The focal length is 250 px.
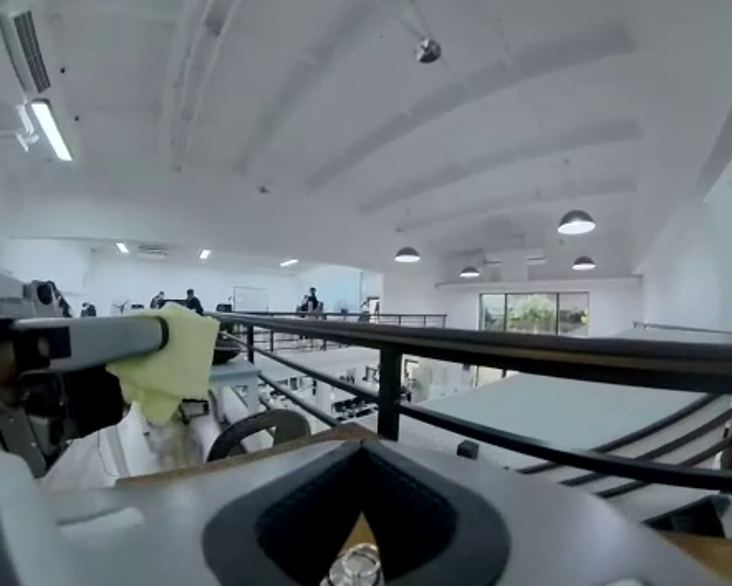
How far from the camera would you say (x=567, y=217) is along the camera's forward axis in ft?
9.08

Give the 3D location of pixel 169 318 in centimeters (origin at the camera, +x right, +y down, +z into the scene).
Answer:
(-14.5, 1.7, 15.6)

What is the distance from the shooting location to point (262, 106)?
2.69m

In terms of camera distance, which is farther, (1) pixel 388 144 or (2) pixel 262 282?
(2) pixel 262 282

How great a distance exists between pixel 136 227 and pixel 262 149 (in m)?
2.44

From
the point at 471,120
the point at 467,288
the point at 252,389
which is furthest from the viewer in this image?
the point at 467,288

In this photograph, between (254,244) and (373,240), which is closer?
(254,244)

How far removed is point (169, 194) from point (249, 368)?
397.7 cm

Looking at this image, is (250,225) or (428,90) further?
(250,225)

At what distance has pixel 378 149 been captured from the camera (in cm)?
356.2

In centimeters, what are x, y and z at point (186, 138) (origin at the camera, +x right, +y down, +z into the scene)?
(-240.5, -215.9, 269.8)

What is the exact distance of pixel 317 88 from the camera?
98.87 inches

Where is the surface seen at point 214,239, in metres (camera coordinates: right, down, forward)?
(-2.675, -0.995, 4.021)

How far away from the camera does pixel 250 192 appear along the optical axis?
164.31 inches

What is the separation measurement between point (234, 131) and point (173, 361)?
4.10 metres

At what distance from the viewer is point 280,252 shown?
472.7 cm

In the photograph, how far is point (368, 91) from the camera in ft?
8.51

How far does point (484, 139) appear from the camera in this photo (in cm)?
316.4

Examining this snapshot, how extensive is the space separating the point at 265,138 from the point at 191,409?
3.72 meters

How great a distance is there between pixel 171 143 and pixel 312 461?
171.74 inches

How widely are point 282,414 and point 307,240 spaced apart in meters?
4.39

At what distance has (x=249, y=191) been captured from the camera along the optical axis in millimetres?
4153

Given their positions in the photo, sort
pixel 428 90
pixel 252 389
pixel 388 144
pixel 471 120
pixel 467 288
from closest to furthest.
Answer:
pixel 252 389 < pixel 428 90 < pixel 471 120 < pixel 388 144 < pixel 467 288
